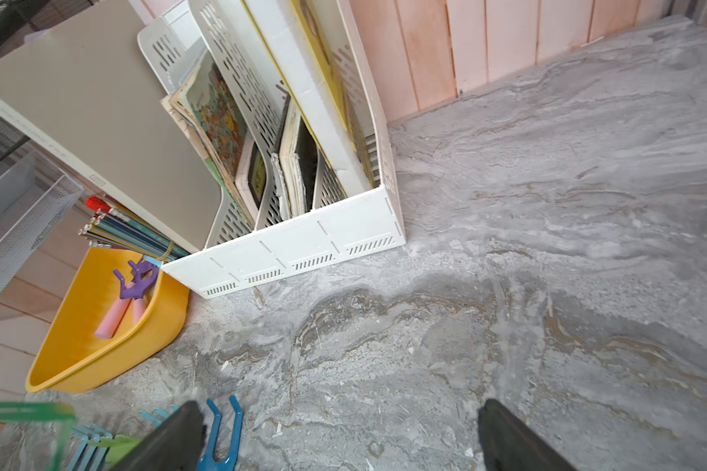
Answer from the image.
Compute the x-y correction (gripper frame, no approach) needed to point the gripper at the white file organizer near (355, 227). 1.2 cm to the right, 3.8 cm down
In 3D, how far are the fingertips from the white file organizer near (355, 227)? 25.7 cm
